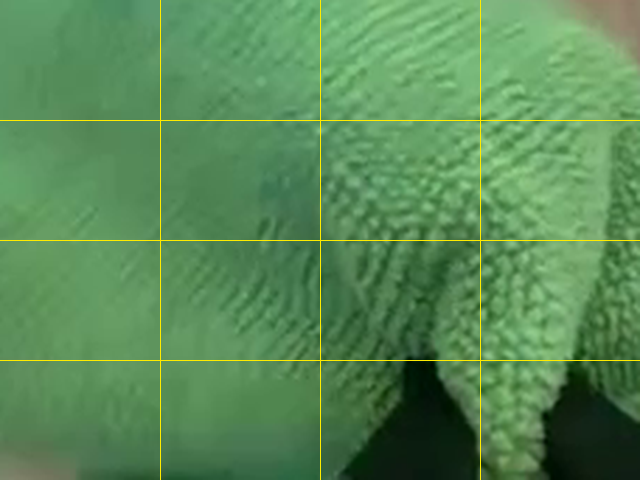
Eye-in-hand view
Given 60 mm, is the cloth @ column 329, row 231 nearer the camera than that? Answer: no
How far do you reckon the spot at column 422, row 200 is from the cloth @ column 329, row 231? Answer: A straight line from the spot at column 422, row 200 to the cloth @ column 329, row 231 would be 11 mm long.
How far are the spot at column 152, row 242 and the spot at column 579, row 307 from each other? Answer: The segment joining the spot at column 152, row 242 and the spot at column 579, row 307 has a length of 49 mm.
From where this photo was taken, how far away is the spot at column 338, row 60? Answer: From the viewpoint of this photo, the spot at column 338, row 60 is 98 mm away.
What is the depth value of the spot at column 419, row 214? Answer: The camera is separated from the spot at column 419, row 214 by 91 mm.
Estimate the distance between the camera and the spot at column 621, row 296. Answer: In camera coordinates, the spot at column 621, row 296 has a depth of 96 mm.
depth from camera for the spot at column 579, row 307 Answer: The image puts the spot at column 579, row 307 at a depth of 91 mm.
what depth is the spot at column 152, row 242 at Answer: The distance from the camera to the spot at column 152, row 242 is 108 mm.
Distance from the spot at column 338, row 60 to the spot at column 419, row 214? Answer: Measured in 3D, the distance from the spot at column 419, row 214 to the spot at column 338, row 60 is 20 mm.
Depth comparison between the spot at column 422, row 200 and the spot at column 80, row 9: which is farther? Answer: From the camera's viewpoint, the farther of the spot at column 422, row 200 and the spot at column 80, row 9 is the spot at column 80, row 9.
